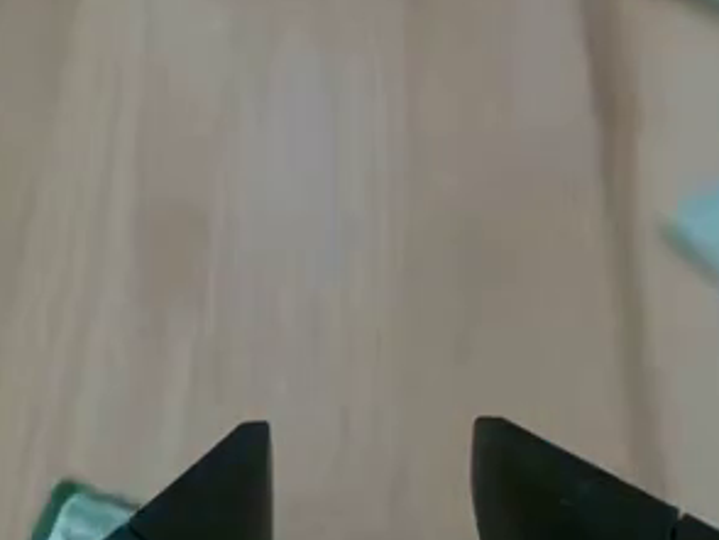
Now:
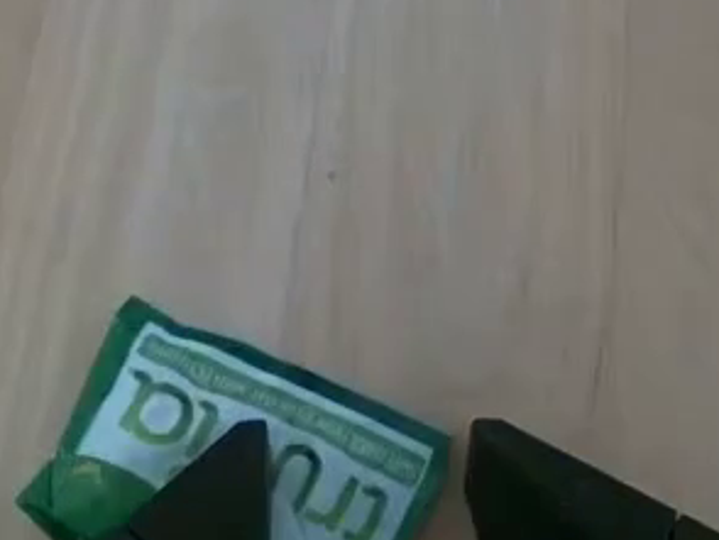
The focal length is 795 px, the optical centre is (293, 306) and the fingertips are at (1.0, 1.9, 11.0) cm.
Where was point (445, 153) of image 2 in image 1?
[286, 353]
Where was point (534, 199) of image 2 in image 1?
[347, 381]
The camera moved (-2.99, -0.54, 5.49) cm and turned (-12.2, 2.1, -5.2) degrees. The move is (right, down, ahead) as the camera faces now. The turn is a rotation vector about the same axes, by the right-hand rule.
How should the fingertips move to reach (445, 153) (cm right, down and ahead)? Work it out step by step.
Same point in image 1: (286, 353)
Lens distortion: small
Corrected for the turn = (286, 353) rotated by (12.2, -2.1, 5.2) degrees = (260, 181)
Parallax in x = 260 − 445 = -185 px
Pixels from centre = 260 − 293 = -33 px
Depth = (focal length × move right − pixels from centre × move ahead) ÷ parallax = (795 × (-2.99) − (-33) × 5.49) ÷ (-185) = (-2377.05 − (-181.17)) ÷ (-185) = -2195.88 ÷ (-185) = 11.9 cm
Right of the camera = (x − centre x) × depth ÷ focal length = (445 − 293) × 11.9 ÷ 795 = 2.3 cm
Down from the camera = (y − centre y) × depth ÷ focal length = (153 − 306) × 11.9 ÷ 795 = -2.3 cm
From the fingertips = (right, down, depth) − fingertips = (2.3, -2.3, 11.9) − (1.0, 1.9, 11.0) = (1.3, -4.2, 0.9) cm
Between the fingers? no
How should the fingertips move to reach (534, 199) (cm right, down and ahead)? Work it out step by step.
Same point in image 1: (347, 381)
Lens distortion: small
Corrected for the turn = (347, 381) rotated by (12.2, -2.1, 5.2) degrees = (318, 215)
Parallax in x = 318 − 534 = -216 px
Pixels from centre = 318 − 293 = 25 px
Depth = (focal length × move right − pixels from centre × move ahead) ÷ parallax = (795 × (-2.99) − 25 × 5.49) ÷ (-216) = (-2377.05 − 137.25) ÷ (-216) = -2514.3 ÷ (-216) = 11.6 cm
Right of the camera = (x − centre x) × depth ÷ focal length = (534 − 293) × 11.6 ÷ 795 = 3.5 cm
Down from the camera = (y − centre y) × depth ÷ focal length = (199 − 306) × 11.6 ÷ 795 = -1.6 cm
From the fingertips = (right, down, depth) − fingertips = (3.5, -1.6, 11.6) − (1.0, 1.9, 11.0) = (2.5, -3.5, 0.6) cm
Between the fingers? no
